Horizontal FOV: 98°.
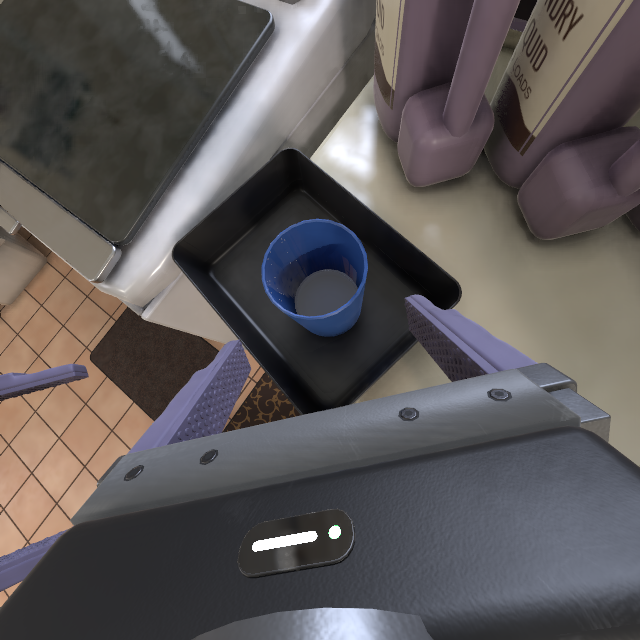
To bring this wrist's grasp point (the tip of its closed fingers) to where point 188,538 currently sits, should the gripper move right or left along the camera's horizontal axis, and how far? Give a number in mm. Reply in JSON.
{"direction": "left", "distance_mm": 27}

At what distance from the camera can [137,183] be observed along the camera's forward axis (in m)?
0.398

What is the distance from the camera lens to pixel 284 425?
0.073 m

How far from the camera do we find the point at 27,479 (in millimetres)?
1370

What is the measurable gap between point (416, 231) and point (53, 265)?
214.1cm

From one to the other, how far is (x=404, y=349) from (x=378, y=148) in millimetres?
327

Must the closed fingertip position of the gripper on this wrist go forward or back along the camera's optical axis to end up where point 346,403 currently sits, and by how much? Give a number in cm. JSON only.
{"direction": "forward", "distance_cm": 11.5}

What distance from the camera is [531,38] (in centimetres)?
27.8

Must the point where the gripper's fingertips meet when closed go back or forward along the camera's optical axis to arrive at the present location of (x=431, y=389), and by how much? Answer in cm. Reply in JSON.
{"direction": "back", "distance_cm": 11.4}

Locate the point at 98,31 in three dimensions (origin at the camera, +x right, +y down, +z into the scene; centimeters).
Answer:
(-37.0, -48.2, 46.3)

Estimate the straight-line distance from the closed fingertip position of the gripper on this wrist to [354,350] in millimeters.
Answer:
185

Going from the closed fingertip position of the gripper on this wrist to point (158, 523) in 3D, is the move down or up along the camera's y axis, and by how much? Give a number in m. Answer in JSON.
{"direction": "down", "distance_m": 0.030}

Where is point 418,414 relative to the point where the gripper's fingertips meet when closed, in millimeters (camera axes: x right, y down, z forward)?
(20, 12, -121)

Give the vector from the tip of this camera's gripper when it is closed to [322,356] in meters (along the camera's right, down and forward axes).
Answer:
(0.000, 0.038, 0.182)

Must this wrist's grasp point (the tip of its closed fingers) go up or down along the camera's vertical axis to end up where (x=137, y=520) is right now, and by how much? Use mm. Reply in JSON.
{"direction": "down", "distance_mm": 31}

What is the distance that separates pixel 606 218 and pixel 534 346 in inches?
6.37

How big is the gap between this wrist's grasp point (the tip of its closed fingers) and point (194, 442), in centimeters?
11.8

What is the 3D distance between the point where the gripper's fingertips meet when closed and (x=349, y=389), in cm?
18.6

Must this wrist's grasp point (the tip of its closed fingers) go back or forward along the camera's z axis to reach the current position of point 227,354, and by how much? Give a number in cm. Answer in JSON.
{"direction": "back", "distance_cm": 2.0}

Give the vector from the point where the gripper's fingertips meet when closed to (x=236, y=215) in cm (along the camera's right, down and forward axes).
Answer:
(-12.1, -15.8, 20.6)
